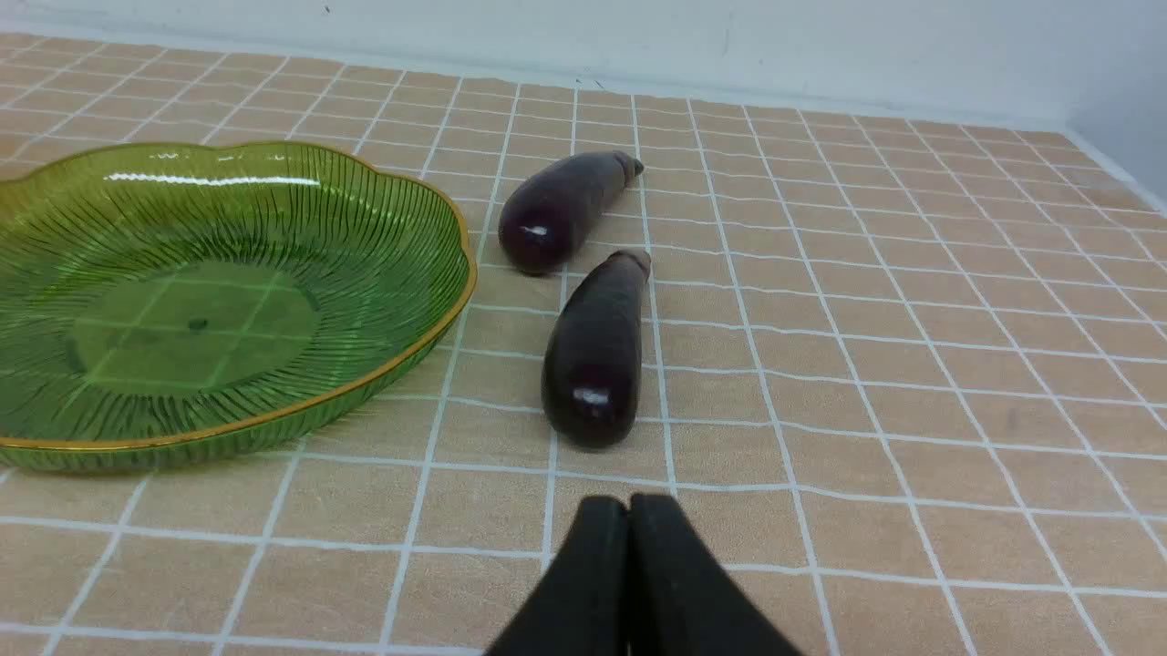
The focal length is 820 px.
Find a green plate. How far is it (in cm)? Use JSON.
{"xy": [237, 281], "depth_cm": 40.7}
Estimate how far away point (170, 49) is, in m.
0.670
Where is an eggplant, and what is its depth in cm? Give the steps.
Pixel: (557, 203)
Opposite edges: (531, 177), (593, 227)
Size in pixels = sqrt((593 - 531)**2 + (227 - 177)**2) = 80 px
Actual size ~ 4.3 cm
Distance from the camera = focal length * actual size / size in pixels = 820 * 4.3 / 80 = 44.1 cm
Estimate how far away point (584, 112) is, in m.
0.656
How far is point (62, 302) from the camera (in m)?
0.378
